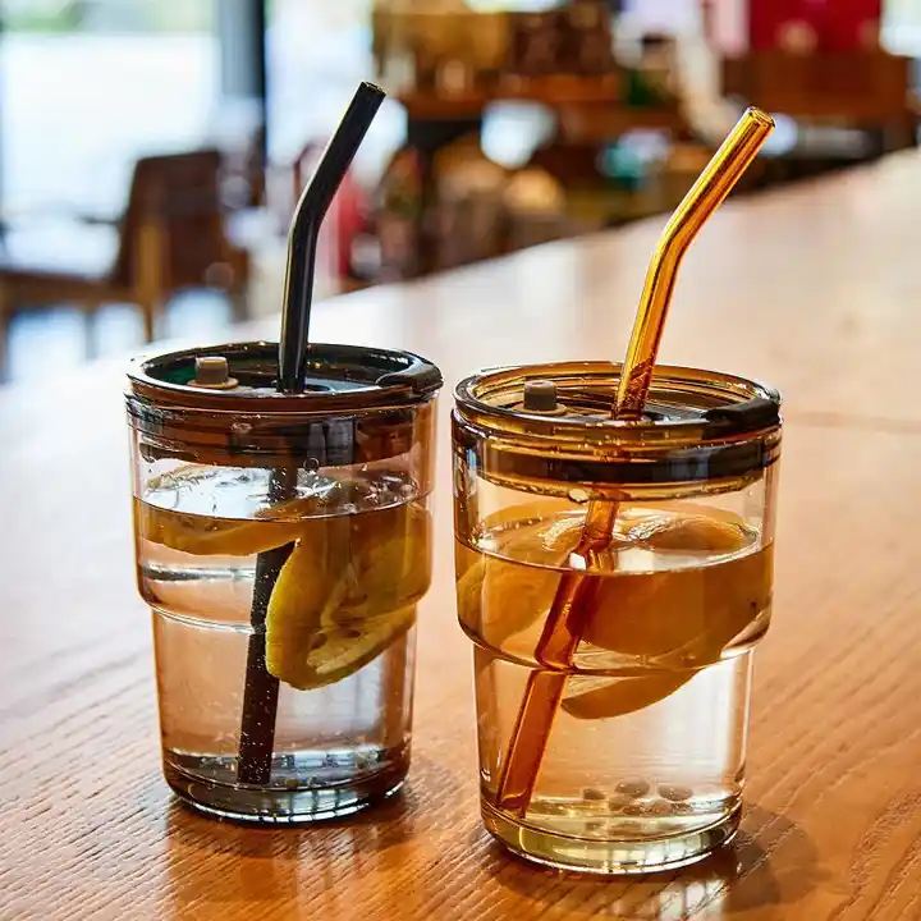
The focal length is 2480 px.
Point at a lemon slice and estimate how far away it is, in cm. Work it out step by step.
Location: (347, 594)
Endpoints: (278, 677), (418, 507)
Span in the image = sqrt((418 - 278)^2 + (677 - 507)^2) = 220 px
Actual span: about 5.9 cm
Distance = focal length * actual span / span in the image = 2480 * 5.9 / 220 = 66.5 cm
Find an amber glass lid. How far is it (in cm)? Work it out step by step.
Location: (608, 444)
Endpoints: (454, 418), (779, 431)
Span in the image = sqrt((779 - 454)^2 + (431 - 418)^2) = 325 px
Actual span: about 8.2 cm
Distance = focal length * actual span / span in the image = 2480 * 8.2 / 325 = 62.6 cm
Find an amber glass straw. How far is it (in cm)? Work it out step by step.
Location: (631, 411)
Endpoints: (508, 810), (748, 109)
Span in the image = sqrt((748 - 508)^2 + (810 - 109)^2) = 741 px
Actual span: about 19.0 cm
Distance = focal length * actual span / span in the image = 2480 * 19.0 / 741 = 63.6 cm
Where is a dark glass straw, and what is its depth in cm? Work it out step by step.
Location: (293, 380)
Endpoints: (242, 779), (365, 83)
Span in the image = sqrt((365 - 242)^2 + (779 - 83)^2) = 707 px
Actual span: about 19.1 cm
Distance = focal length * actual span / span in the image = 2480 * 19.1 / 707 = 67.0 cm
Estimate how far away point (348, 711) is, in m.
0.682
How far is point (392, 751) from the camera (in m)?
0.700
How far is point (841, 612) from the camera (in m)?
0.888
